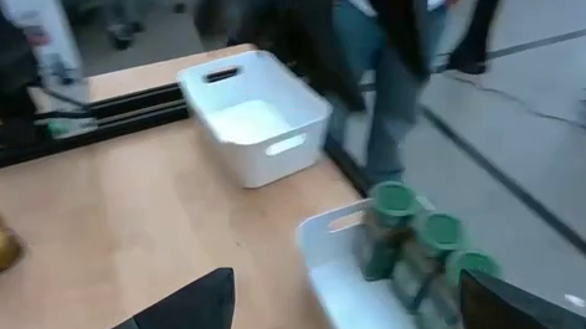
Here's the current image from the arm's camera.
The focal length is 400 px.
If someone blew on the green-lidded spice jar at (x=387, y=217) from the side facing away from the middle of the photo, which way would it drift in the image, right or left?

left

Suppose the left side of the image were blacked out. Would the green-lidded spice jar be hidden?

no

